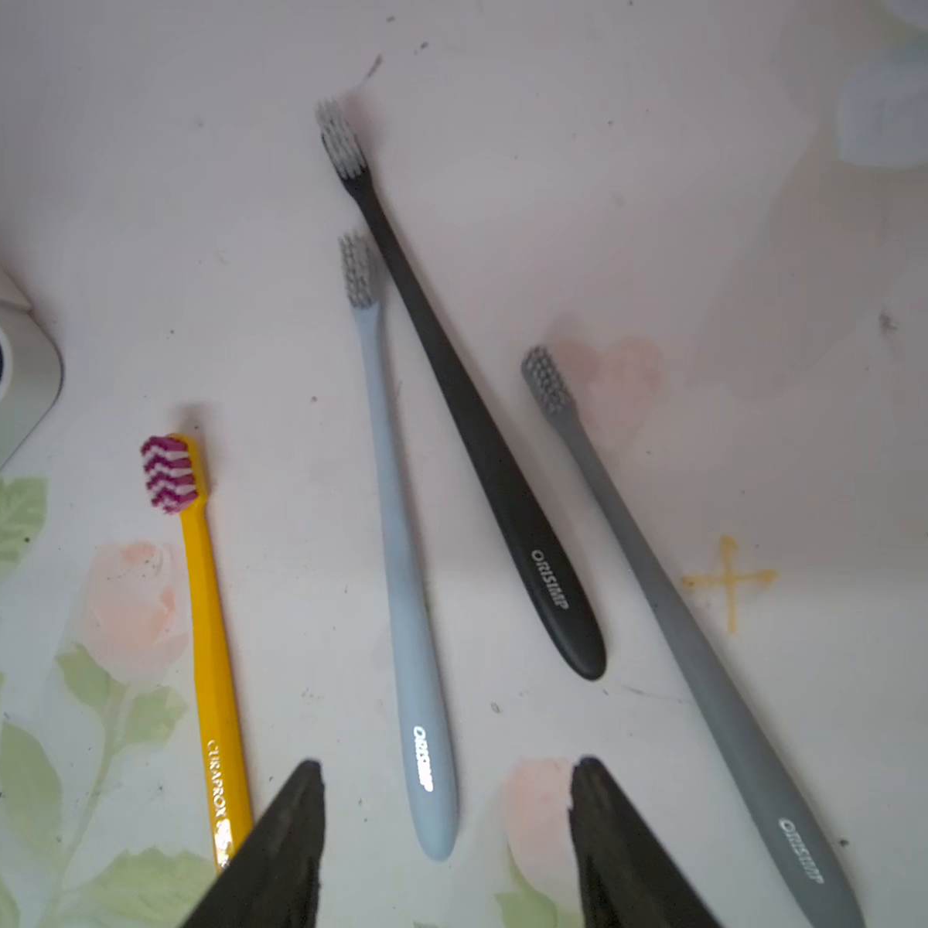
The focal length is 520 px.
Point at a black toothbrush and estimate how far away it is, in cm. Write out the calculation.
Position in the image: (555, 591)
Endpoints: (317, 114), (599, 677)
Size in pixels = √((599 − 317)² + (677 − 114)²) = 630 px
True size ≈ 19.3 cm
Depth = focal length × true size ÷ size in pixels = 520 × 19.3 ÷ 630 = 15.9 cm
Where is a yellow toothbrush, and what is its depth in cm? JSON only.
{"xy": [168, 452], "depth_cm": 16.7}
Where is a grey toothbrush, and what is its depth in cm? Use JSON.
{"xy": [416, 668], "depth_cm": 17.0}
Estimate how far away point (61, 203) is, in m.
0.193
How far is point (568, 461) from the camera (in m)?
0.165
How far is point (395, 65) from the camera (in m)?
0.174
